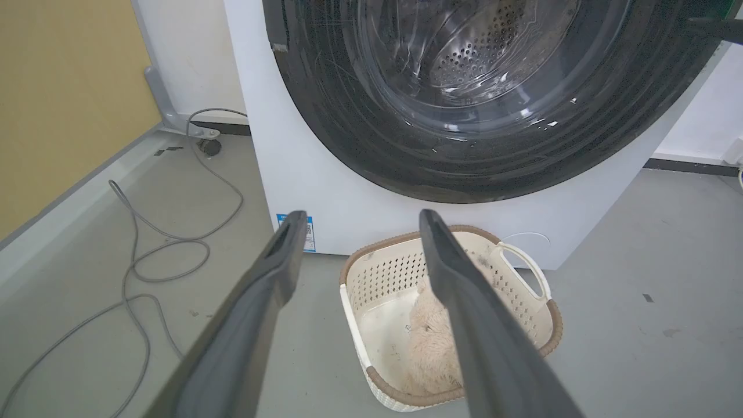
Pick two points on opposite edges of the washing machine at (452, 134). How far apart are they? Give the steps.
Physical size ~ 62.3 cm
Edge pixels: (252, 134), (665, 134)
Apparent size = 665 - 252 = 413 px
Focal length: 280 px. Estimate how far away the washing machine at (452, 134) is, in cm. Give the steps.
Depth = focal length * physical size / apparent size = 280 * 62.3 / 413 = 42.2 cm
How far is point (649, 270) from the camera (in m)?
0.68
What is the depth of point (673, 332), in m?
0.56
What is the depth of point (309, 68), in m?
0.34
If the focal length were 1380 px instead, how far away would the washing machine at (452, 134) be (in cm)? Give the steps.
Depth = focal length * physical size / apparent size = 1380 * 62.3 / 413 = 208.2 cm
